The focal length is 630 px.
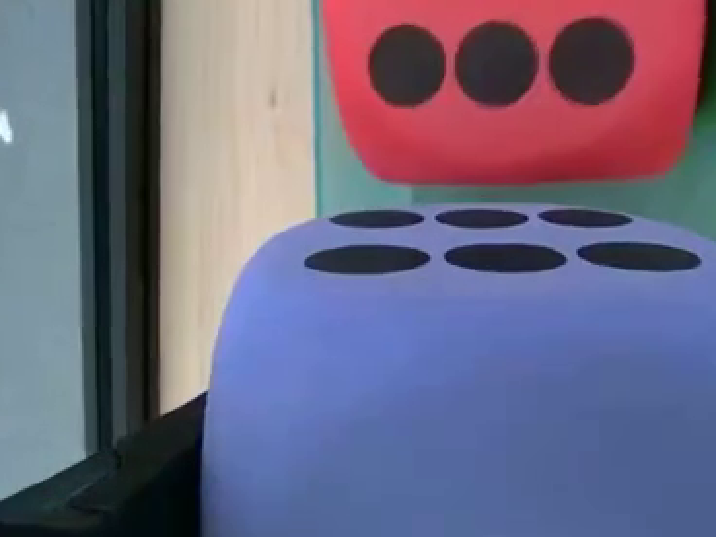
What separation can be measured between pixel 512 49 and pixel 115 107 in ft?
0.513

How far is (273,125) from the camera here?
0.734 ft

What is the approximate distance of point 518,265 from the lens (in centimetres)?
7.5

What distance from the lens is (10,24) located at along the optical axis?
1.212m

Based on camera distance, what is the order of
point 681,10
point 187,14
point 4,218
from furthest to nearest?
point 4,218 → point 187,14 → point 681,10

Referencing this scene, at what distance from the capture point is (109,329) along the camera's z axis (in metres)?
0.243

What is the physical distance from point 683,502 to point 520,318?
25 mm

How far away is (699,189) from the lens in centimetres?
18.1

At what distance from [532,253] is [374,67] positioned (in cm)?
6.3

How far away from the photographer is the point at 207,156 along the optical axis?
0.767 ft

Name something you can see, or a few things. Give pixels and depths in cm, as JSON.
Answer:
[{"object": "purple-blue die", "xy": [512, 411], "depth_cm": 6.0}, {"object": "red die", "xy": [502, 47], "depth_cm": 11.6}]

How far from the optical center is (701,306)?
0.216ft

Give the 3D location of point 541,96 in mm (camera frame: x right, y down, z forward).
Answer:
(35, -33, 116)

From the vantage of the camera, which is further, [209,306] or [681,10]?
[209,306]

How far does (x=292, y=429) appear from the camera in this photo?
6.4cm

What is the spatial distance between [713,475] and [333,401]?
3.9 centimetres

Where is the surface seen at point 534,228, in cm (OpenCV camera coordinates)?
(2.7, -0.6, 9.4)

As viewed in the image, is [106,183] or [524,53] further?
[106,183]
